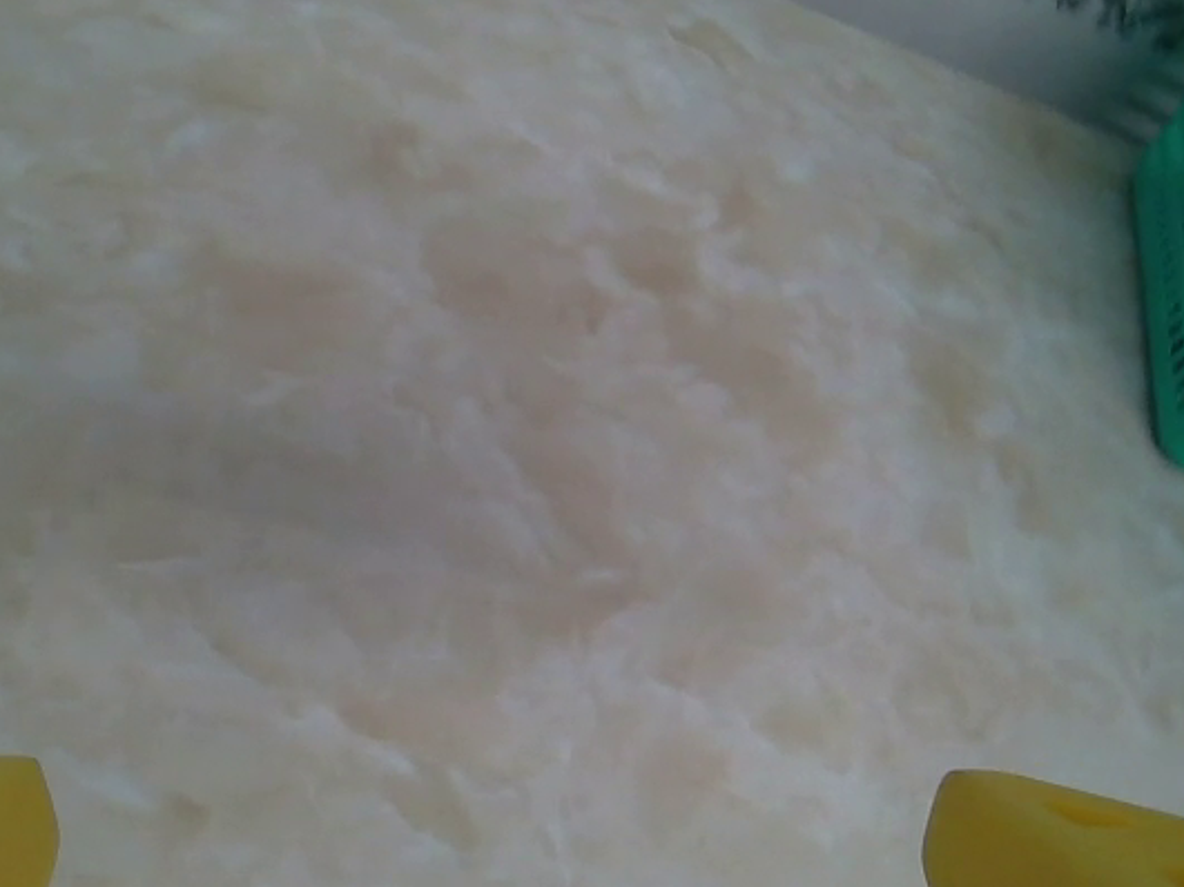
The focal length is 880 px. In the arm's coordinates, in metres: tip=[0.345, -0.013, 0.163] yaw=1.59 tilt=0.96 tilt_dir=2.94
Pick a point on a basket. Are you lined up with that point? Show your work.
Basket: at (1180, 306)
Going straight down, the gripper lands at: (315, 880)
Offset right in the picture ≈ 0.350 m
Offset up in the picture ≈ 0.234 m
Picture right, in the arm's axes = (cos(yaw), sin(yaw)) = (cos(1.59), sin(1.59)) = (-0.019, 1.000)
Picture up, in the arm's axes = (-sin(yaw), cos(yaw)) = (-1.000, -0.019)
Move = offset right × picture right + offset up × picture up = 0.350 × (-0.019, 1.000) + 0.234 × (-1.000, -0.019) = (-0.241, 0.346) m
New position = tip + move = (0.345, -0.013) + (-0.241, 0.346) = (0.104, 0.333) m
Distance to move = √((-0.241)² + 0.346²) = 0.422 m
Lined up (within 0.02 m)? 0.422 ≥ 0.02, so no
